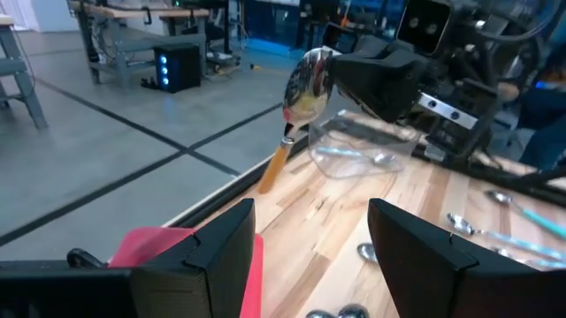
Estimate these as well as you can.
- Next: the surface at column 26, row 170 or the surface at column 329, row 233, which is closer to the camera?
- the surface at column 329, row 233
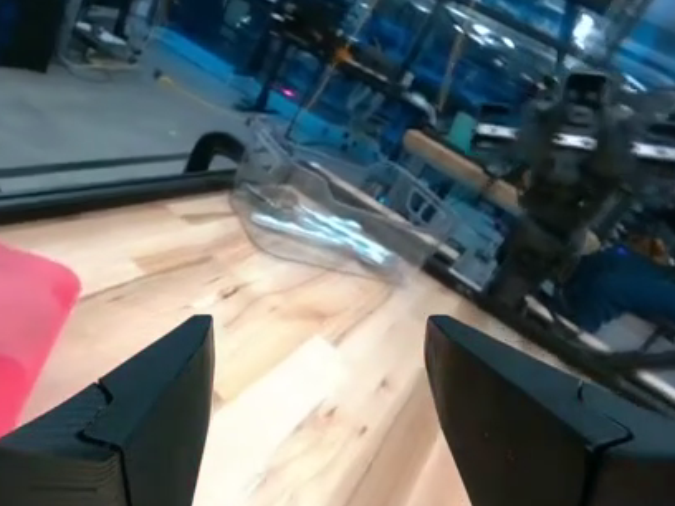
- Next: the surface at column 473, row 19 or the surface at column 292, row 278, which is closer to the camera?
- the surface at column 292, row 278
